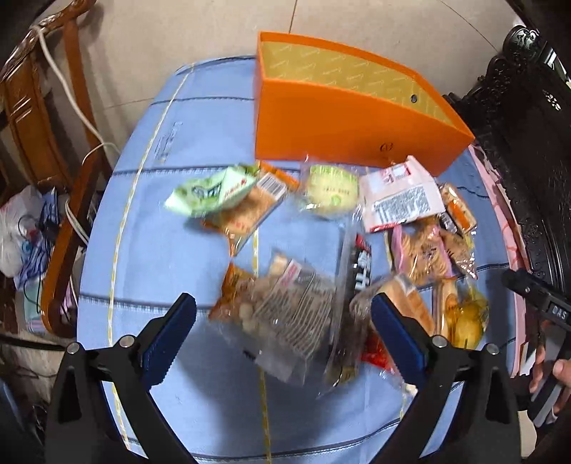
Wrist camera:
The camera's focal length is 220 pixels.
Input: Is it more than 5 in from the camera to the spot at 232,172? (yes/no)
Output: yes
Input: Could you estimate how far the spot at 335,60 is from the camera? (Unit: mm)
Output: That's 301 mm.
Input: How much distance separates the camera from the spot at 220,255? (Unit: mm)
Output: That's 209 mm.
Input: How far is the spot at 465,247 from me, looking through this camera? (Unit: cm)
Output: Around 22.0 cm.
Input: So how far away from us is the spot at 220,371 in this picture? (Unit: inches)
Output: About 6.5 in.
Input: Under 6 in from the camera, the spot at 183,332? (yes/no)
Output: yes
